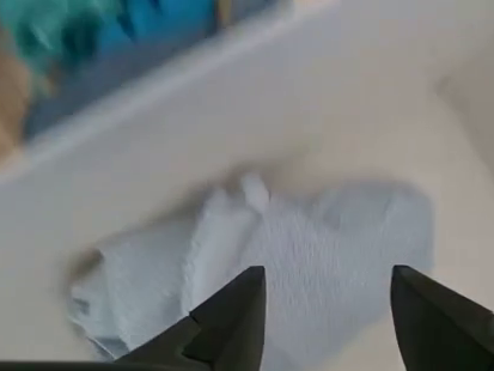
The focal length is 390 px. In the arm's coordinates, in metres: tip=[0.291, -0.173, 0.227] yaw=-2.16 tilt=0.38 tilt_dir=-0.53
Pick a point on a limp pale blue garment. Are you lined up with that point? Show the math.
Limp pale blue garment: at (296, 269)
Going straight down, the gripper lands at: (309, 249)
Offset right in the image ≈ -0.009 m
Offset up in the image ≈ -0.014 m
Image right, in the arm's axes = (cos(yaw), sin(yaw)) = (cos(-2.16), sin(-2.16)) = (-0.556, -0.831)
Image up, in the arm's axes = (-sin(yaw), cos(yaw)) = (0.831, -0.556)
Move = offset right * image right + offset up * image up = -0.009 * (-0.556, -0.831) + (-0.014) * (0.831, -0.556) = (-0.007, 0.015) m
New position = tip + move = (0.291, -0.173) + (-0.007, 0.015) = (0.284, -0.158) m
Distance to move = sqrt((-0.007)^2 + 0.015^2) = 0.017 m
Lined up (within 0.02 m)? 0.017 < 0.02, so yes
